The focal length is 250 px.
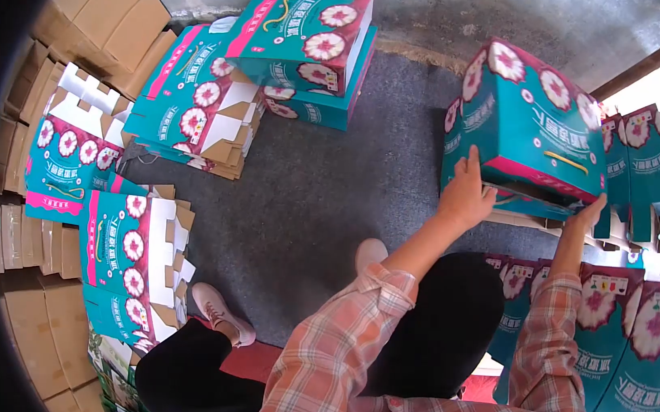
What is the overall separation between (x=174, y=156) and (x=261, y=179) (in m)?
0.362

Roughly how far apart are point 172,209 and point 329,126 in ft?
1.846

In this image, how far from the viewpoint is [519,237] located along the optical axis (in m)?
0.681

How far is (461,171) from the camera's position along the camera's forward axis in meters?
0.346

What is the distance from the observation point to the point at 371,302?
24.4cm

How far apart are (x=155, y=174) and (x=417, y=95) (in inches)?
40.02

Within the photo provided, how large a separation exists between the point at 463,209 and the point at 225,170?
2.251 feet

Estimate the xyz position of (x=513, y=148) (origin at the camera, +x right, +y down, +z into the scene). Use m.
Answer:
(0.265, -0.087, 0.285)

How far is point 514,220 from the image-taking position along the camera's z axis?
546 mm

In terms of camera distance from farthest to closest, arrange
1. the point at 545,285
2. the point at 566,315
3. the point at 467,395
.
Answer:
the point at 467,395, the point at 545,285, the point at 566,315

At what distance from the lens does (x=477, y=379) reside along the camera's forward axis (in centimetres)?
60.4

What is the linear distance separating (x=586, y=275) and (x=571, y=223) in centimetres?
10.3

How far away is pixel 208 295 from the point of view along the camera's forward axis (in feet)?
2.198

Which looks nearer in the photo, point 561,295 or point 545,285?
point 561,295

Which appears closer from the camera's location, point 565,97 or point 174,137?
point 565,97

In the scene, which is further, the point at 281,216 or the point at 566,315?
the point at 281,216

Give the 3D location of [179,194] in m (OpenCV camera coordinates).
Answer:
(-0.548, -0.042, 0.777)

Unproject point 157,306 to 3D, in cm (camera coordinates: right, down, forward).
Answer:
(-57.3, 31.5, 61.1)

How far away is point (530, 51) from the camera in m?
0.517

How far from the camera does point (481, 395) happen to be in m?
0.588

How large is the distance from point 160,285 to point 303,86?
72.9 centimetres

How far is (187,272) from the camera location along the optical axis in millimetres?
696

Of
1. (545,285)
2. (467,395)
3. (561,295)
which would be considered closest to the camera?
(561,295)
